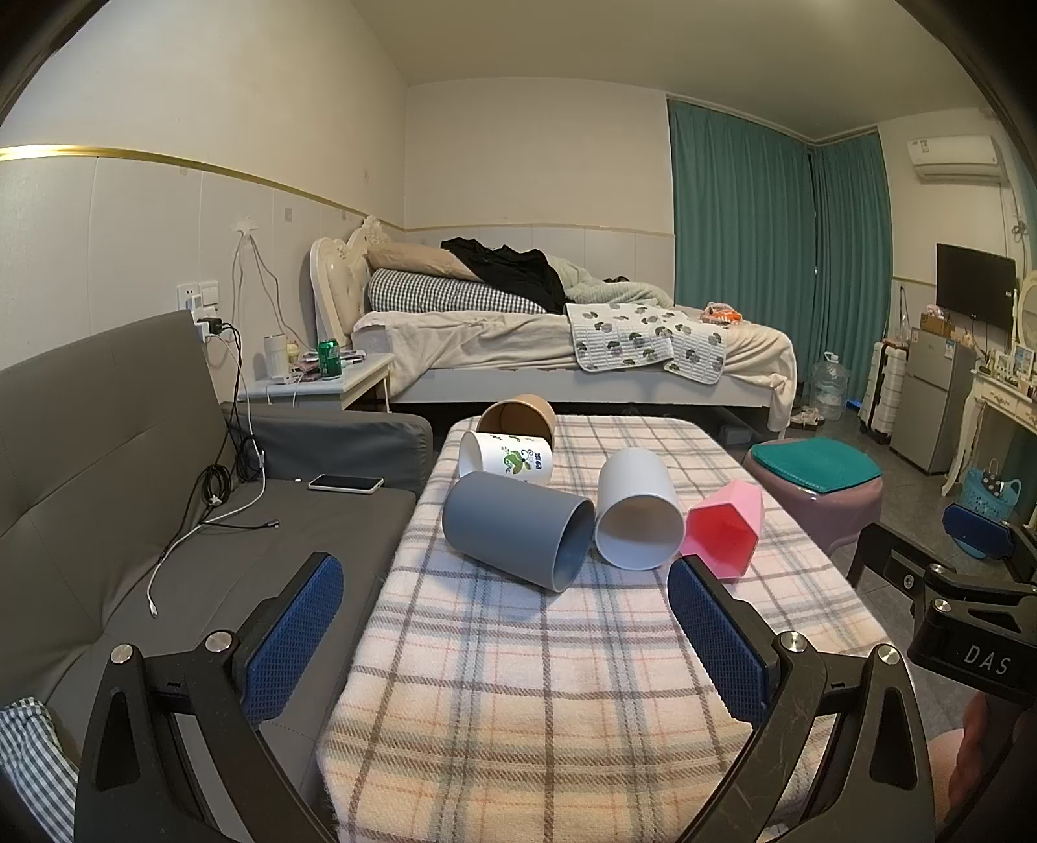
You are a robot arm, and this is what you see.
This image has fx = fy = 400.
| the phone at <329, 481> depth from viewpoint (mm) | 838 |
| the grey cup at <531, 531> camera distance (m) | 0.26 |
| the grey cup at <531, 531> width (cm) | 7 |
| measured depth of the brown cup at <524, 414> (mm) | 444 |
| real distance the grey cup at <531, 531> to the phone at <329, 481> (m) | 0.71 |
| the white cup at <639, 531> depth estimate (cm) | 30 |
